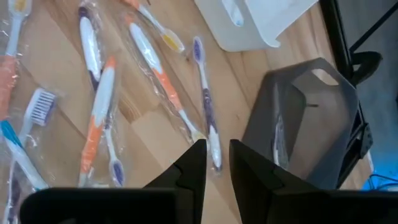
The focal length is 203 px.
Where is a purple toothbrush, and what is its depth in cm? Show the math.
Position in the image: (207, 115)
Endpoints: (196, 36), (219, 170)
Size in pixels = sqrt((219 - 196)^2 + (170 - 36)^2) = 136 px
Physical size ≈ 18.4 cm
Distance = focal length * physical size / size in pixels = 203 * 18.4 / 136 = 27.5 cm
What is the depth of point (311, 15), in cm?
36.5
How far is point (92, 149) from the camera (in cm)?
20.4
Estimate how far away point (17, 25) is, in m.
0.168
